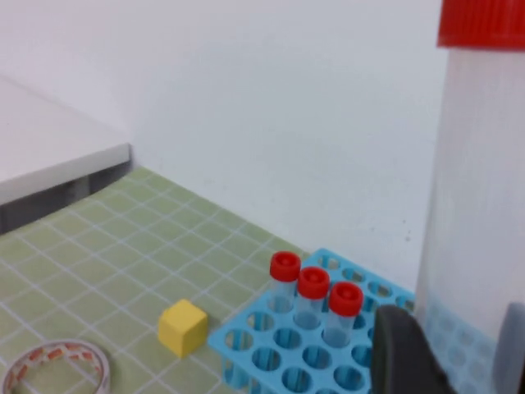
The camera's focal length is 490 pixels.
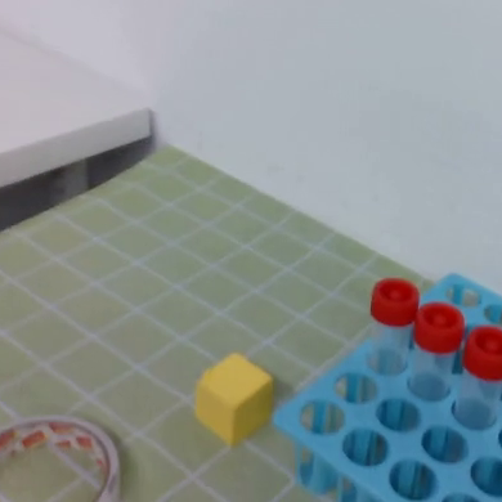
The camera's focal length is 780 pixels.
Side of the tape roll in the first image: left.
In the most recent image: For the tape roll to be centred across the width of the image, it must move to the right.
